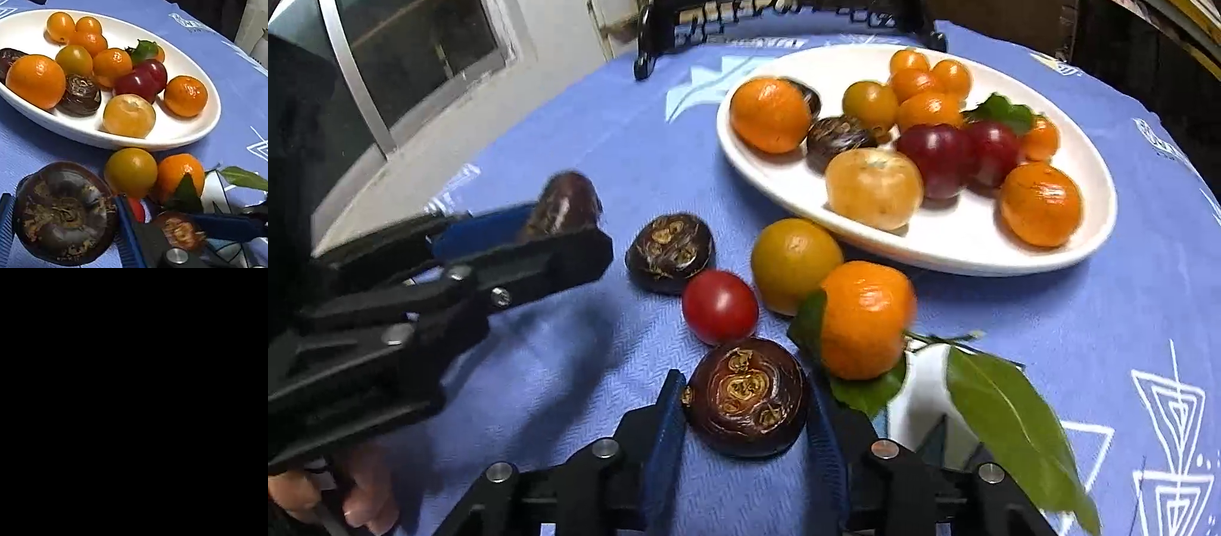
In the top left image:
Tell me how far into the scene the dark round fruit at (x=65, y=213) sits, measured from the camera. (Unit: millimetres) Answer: It's 102 millimetres away.
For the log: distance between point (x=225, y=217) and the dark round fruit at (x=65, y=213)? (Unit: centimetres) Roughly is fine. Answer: Around 11 centimetres.
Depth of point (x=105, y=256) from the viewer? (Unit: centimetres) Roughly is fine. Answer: Point (x=105, y=256) sits about 16 centimetres away.
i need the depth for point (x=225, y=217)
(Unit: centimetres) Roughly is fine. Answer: About 17 centimetres from the camera.
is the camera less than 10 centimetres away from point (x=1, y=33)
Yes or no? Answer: No
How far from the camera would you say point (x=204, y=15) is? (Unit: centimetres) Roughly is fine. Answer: Around 150 centimetres.
